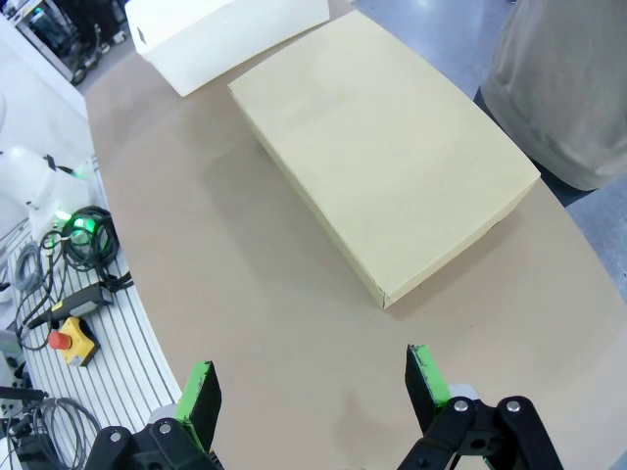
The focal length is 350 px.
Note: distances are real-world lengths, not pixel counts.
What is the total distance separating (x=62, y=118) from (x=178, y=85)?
1488mm

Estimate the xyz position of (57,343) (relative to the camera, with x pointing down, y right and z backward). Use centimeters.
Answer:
(19.6, -51.0, -56.3)

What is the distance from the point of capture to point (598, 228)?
1.197 metres

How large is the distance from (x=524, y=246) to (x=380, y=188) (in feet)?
0.765

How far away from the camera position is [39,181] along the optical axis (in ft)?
1.952

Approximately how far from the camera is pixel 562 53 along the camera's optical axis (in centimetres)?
36.7

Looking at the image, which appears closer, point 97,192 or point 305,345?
point 305,345

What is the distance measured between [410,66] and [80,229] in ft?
2.403

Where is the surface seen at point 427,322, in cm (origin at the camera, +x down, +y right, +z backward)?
(9.6, 14.3, -42.1)

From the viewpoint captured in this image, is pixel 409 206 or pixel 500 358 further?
pixel 500 358

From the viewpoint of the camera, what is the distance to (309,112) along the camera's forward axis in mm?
397

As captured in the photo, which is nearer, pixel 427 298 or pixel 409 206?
pixel 409 206

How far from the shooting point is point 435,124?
361 millimetres

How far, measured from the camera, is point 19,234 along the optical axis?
0.816 meters

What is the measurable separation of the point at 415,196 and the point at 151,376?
0.584 metres

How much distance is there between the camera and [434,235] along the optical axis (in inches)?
12.98

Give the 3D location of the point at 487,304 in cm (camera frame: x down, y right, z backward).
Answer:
(7.5, 22.2, -41.1)

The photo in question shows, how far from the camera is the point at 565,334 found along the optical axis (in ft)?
1.235

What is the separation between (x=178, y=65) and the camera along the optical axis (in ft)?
1.752

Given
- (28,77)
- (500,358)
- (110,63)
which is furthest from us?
(110,63)

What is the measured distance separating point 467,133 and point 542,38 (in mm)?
257

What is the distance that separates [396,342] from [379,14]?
84.28 inches

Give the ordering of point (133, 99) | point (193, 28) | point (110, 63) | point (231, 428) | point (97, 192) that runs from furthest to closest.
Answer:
point (110, 63), point (97, 192), point (133, 99), point (193, 28), point (231, 428)
